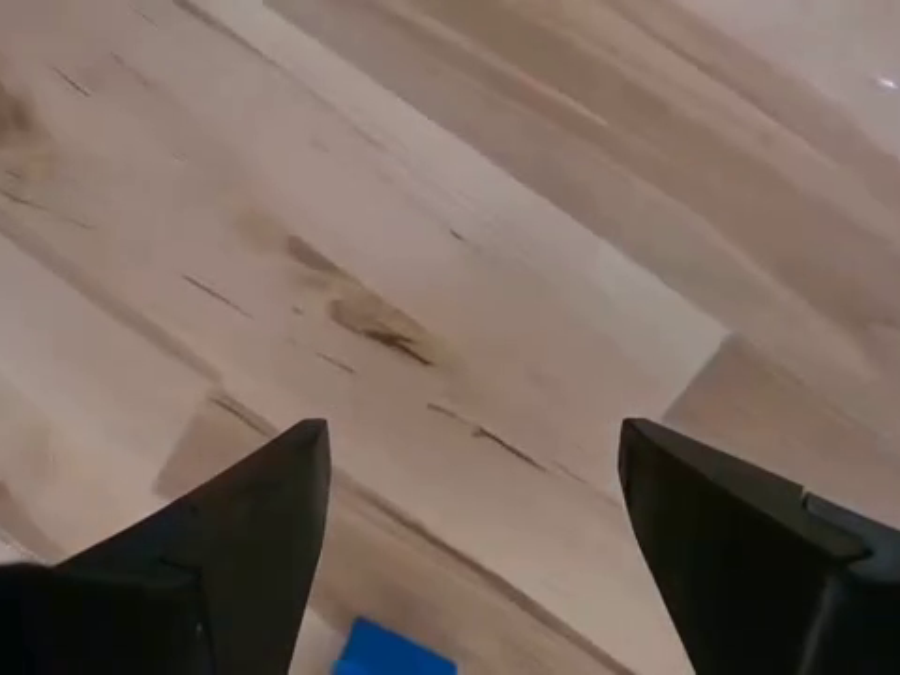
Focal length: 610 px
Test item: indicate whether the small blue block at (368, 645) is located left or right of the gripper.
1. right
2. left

2. left

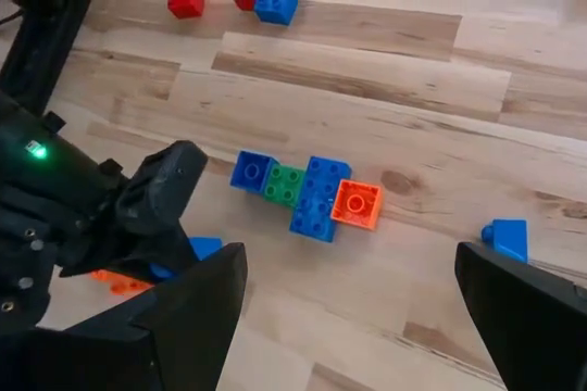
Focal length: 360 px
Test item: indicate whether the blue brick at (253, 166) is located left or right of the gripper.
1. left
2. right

1. left

